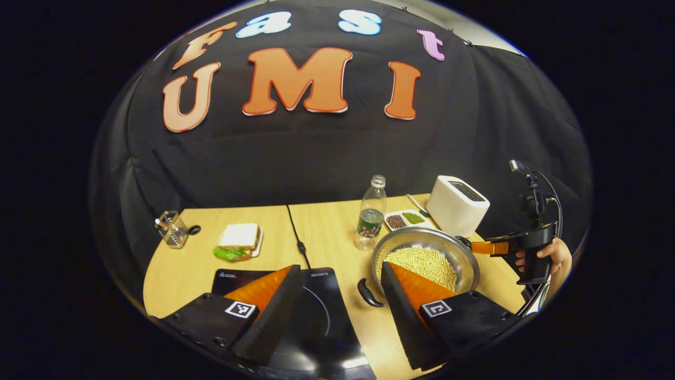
<question>Can you see whether pixel (x=442, y=289) or pixel (x=221, y=194) is farther from the camera?
1: pixel (x=442, y=289)
2: pixel (x=221, y=194)</question>
<answer>2</answer>
<question>If I'm looking through this camera, how far away is pixel (x=248, y=262)?
1: 17 cm
2: 34 cm</question>
<answer>2</answer>
<question>Give the depth of pixel (x=220, y=184) relative to the camera.
1: 126 cm
2: 268 cm
3: 59 cm</question>
<answer>3</answer>
<question>Quick one: pixel (x=286, y=117) nearer the lens than pixel (x=280, y=238)?
1: Yes
2: No</question>
<answer>2</answer>
<question>Camera distance of pixel (x=326, y=228)?
1: 49 cm
2: 74 cm</question>
<answer>1</answer>
<question>Could you tell me how far apart pixel (x=248, y=262) and pixel (x=286, y=117) really are?
1: 84 cm
2: 215 cm
3: 134 cm
4: 52 cm</question>
<answer>4</answer>
